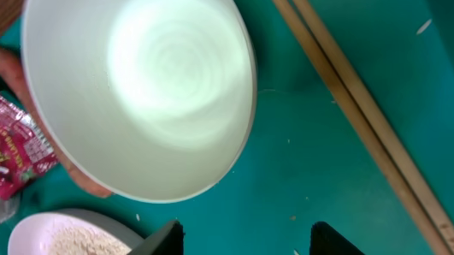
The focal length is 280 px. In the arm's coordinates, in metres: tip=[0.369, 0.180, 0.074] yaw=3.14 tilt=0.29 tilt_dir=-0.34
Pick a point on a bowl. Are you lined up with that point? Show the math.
Bowl: pixel (138, 58)
Going straight down, the gripper lands at: (282, 151)
Gap right in the picture ≈ -0.083 m
Gap up in the picture ≈ 0.053 m
Picture right, in the arm's axes = (cos(yaw), sin(yaw)) = (cos(3.14), sin(3.14)) = (-1.000, 0.002)
Picture up, in the arm's axes = (-sin(yaw), cos(yaw)) = (-0.002, -1.000)
Move = gap right × picture right + gap up × picture up = -0.083 × (-1.000, 0.002) + 0.053 × (-0.002, -1.000) = (0.083, -0.053) m
Target = tip + move = (0.369, 0.180) + (0.083, -0.053) = (0.452, 0.127) m
Length of the move = √(0.083² + (-0.053)²) = 0.098 m
Lined up (within 0.02 m)? 0.098 ≥ 0.02, so no
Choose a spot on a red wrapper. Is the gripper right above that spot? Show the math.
Red wrapper: pixel (14, 157)
Going straight down, the gripper lands at: (282, 151)
Gap right in the picture ≈ -0.203 m
Gap up in the picture ≈ -0.022 m
Picture right, in the arm's axes = (cos(yaw), sin(yaw)) = (cos(3.14), sin(3.14)) = (-1.000, 0.002)
Picture up, in the arm's axes = (-sin(yaw), cos(yaw)) = (-0.002, -1.000)
Move = gap right × picture right + gap up × picture up = -0.203 × (-1.000, 0.002) + (-0.022) × (-0.002, -1.000) = (0.203, 0.022) m
Target = tip + move = (0.369, 0.180) + (0.203, 0.022) = (0.572, 0.202) m
Length of the move = √(0.203² + 0.022²) = 0.204 m
Lined up (within 0.02 m)? 0.204 ≥ 0.02, so no
